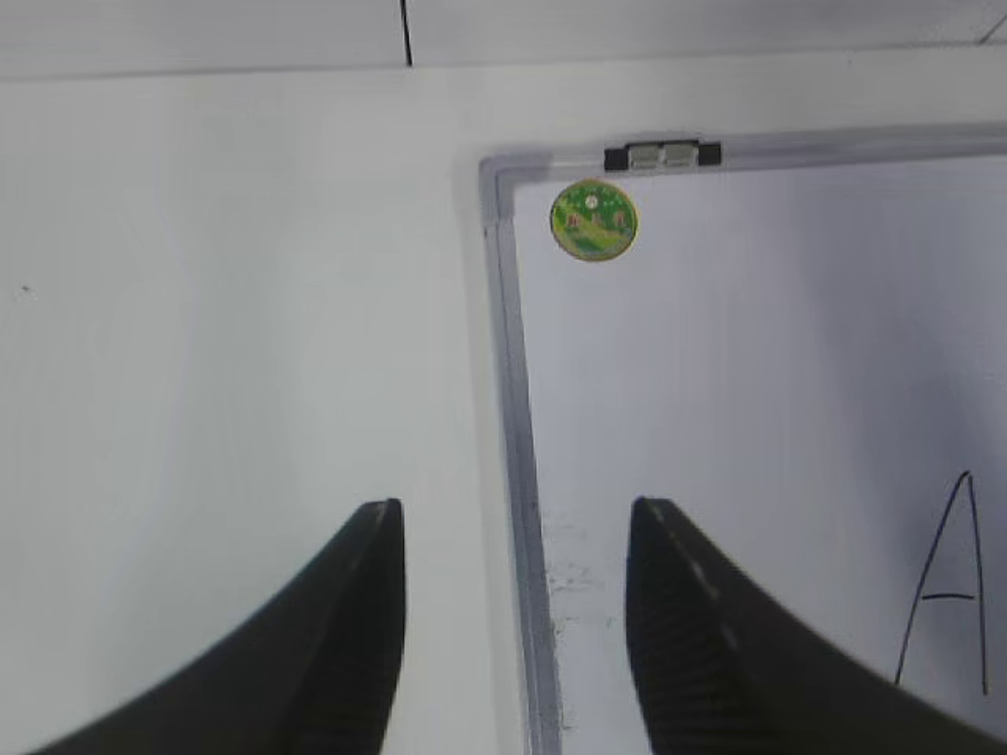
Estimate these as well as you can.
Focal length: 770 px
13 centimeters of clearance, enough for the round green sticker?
Yes.
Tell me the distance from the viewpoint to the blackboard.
45.6 centimeters.
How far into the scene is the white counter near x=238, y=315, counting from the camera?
45.9 centimeters.
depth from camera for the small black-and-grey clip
48.7 centimeters.
